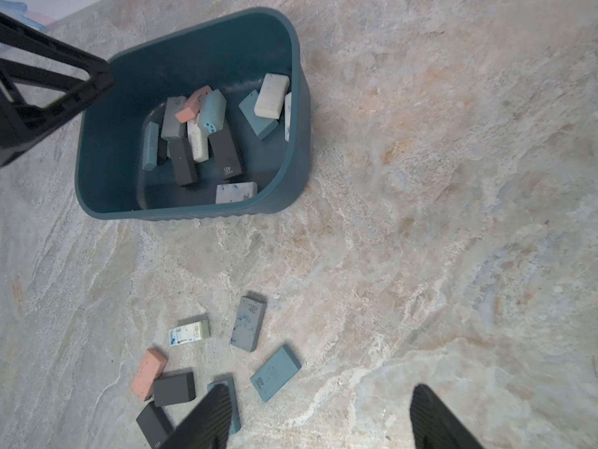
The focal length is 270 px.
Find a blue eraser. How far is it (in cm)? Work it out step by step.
Pixel: (282, 367)
Opposite edges: (257, 391), (293, 355)
Apparent size = √((293 − 257)² + (391 − 355)²) = 51 px
True size ≈ 4.7 cm
Depth = focal length × true size ÷ apparent size = 270 × 4.7 ÷ 51 = 24.9 cm
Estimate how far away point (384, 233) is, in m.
0.24
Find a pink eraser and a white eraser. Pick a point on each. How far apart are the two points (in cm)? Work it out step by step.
Pink eraser: pixel (152, 365), depth ≈ 28.9 cm
White eraser: pixel (268, 105), depth ≈ 26.8 cm
Difference across the image ≈ 27.5 cm
Depth difference = 28.9 − 26.8 = 2.1 cm
Straight-line distance = √(difference across the image² + depth difference²) = √(27.5² + 2.1²) = 27.6 cm
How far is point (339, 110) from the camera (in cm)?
26.8
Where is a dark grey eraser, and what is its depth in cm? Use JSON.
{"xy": [154, 424], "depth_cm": 27.8}
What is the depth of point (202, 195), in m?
0.30
